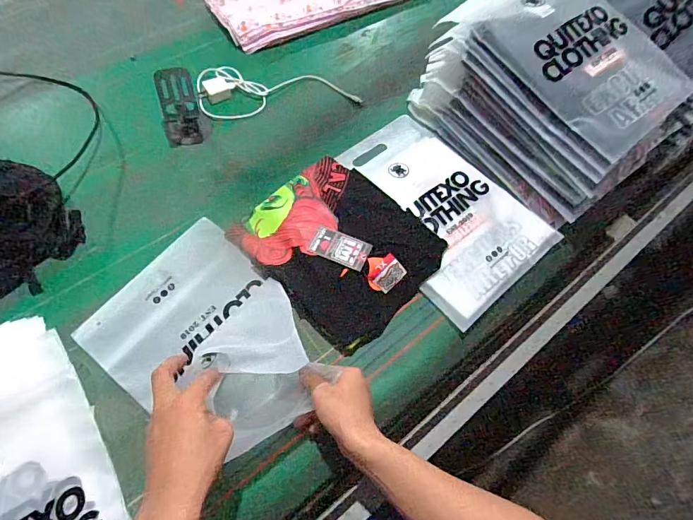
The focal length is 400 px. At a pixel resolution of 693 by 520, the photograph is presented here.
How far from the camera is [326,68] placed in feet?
2.809

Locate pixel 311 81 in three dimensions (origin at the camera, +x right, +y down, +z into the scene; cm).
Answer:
(-6.9, -35.2, 79.6)

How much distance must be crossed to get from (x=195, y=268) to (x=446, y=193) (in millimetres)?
422

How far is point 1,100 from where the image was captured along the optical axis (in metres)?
0.749

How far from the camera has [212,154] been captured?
72.7 cm

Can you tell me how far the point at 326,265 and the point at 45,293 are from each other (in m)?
0.415

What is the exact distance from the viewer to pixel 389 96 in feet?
2.705

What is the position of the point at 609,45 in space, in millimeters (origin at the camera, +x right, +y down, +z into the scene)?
(392, -319, 601)

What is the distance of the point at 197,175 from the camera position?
27.81 inches

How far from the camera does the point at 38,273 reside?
23.56 inches

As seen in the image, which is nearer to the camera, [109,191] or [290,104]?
[109,191]

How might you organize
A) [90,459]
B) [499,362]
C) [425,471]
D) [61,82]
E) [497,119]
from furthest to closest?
1. [61,82]
2. [497,119]
3. [499,362]
4. [90,459]
5. [425,471]

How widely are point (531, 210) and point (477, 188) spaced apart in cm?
9.6

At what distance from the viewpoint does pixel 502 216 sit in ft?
2.218

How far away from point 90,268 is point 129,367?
0.598ft

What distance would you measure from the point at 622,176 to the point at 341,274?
48.2cm

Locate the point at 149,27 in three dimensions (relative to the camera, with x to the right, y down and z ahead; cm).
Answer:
(-42.9, -50.8, 87.9)

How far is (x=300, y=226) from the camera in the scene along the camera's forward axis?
2.096 ft

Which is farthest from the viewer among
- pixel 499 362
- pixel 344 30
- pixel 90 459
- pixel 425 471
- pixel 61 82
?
pixel 344 30

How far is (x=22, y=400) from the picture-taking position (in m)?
0.474

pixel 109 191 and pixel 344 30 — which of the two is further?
pixel 344 30

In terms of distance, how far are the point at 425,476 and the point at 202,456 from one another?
218mm

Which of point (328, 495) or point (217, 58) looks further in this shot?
point (217, 58)
